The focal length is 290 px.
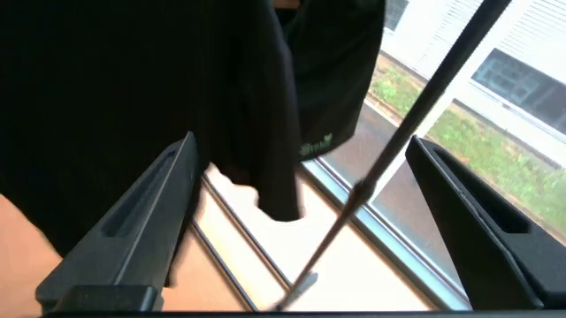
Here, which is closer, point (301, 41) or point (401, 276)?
point (301, 41)

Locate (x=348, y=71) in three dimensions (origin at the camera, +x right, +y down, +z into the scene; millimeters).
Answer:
(138, -176, 562)

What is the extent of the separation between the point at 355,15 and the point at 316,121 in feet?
0.74

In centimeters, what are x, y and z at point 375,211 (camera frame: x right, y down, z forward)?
(43.9, 23.3, 129.4)

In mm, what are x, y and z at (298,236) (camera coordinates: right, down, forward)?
(82, 317, 1191)

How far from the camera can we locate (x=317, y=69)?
53.7cm

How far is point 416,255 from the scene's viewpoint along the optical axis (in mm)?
1206

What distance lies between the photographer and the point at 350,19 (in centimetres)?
48.3

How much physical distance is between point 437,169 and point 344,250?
117.6cm

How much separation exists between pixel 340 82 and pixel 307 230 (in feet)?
2.58

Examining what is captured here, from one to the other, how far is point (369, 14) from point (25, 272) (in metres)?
1.28

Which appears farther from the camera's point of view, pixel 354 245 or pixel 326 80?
pixel 354 245

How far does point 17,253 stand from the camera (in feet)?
3.25

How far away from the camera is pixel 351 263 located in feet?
3.82

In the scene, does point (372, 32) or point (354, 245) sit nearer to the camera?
point (372, 32)

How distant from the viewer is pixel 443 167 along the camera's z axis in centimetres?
10.6

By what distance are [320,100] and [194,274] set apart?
31.74 inches

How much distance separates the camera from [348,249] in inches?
47.31

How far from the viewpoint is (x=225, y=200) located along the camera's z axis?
1.24m

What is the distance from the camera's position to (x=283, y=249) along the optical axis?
3.752 feet

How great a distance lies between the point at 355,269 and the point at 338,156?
0.54 metres
